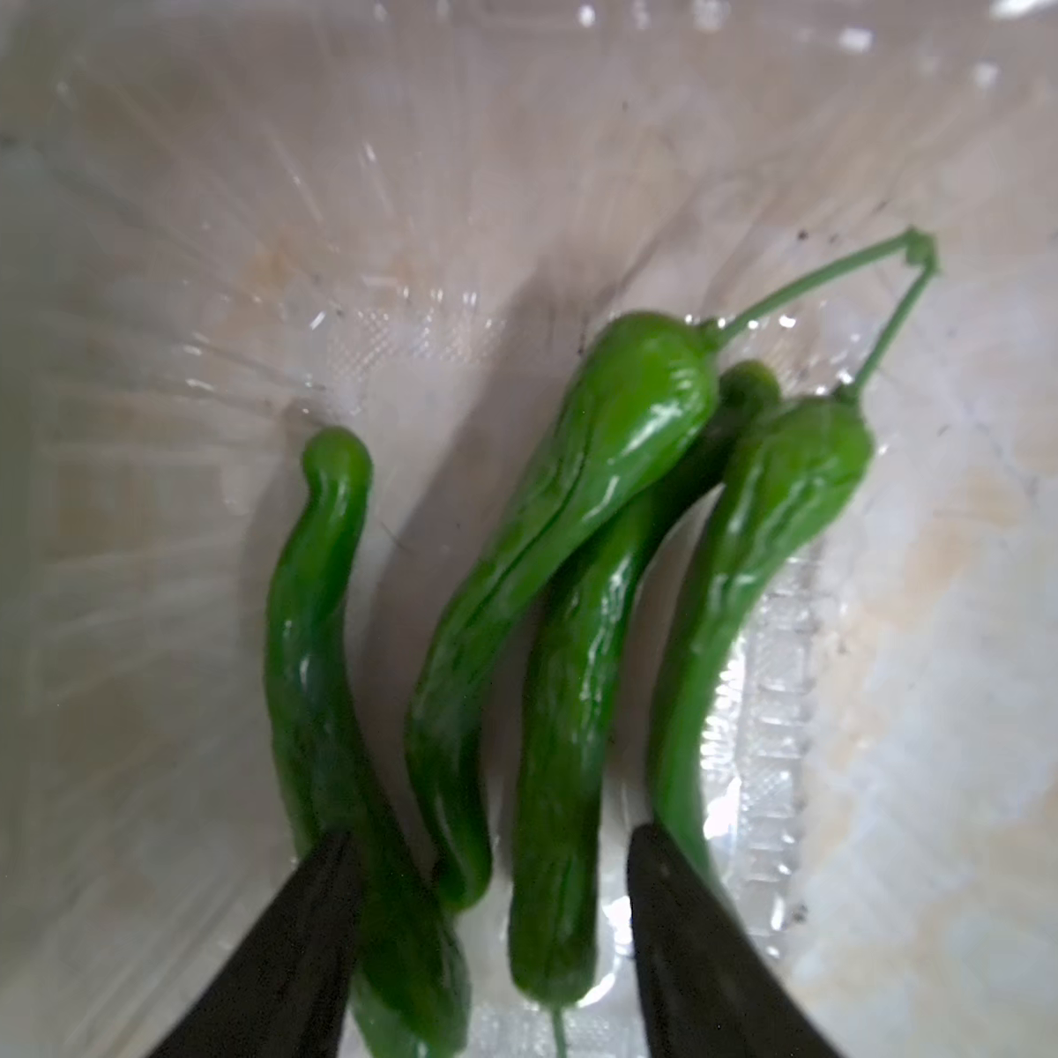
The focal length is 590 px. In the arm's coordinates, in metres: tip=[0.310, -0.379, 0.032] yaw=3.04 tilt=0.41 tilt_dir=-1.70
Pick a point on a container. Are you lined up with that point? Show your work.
Container: at (37, 251)
Spot straight below the gripper: (485, 827)
Error right in the picture ≈ -0.078 m
Error up in the picture ≈ 0.096 m
Picture right, in the arm's axes = (cos(yaw), sin(yaw)) = (cos(3.04), sin(3.04)) = (-0.995, 0.101)
Picture up, in the arm's axes = (-sin(yaw), cos(yaw)) = (-0.101, -0.995)
Move = error right × picture right + error up × picture up = -0.078 × (-0.995, 0.101) + 0.096 × (-0.101, -0.995) = (0.068, -0.103) m
Target = tip + move = (0.310, -0.379) + (0.068, -0.103) = (0.378, -0.482) m
Length of the move = √(0.068² + (-0.103)²) = 0.123 m
Lined up (within 0.02 m)? 0.123 ≥ 0.02, so no
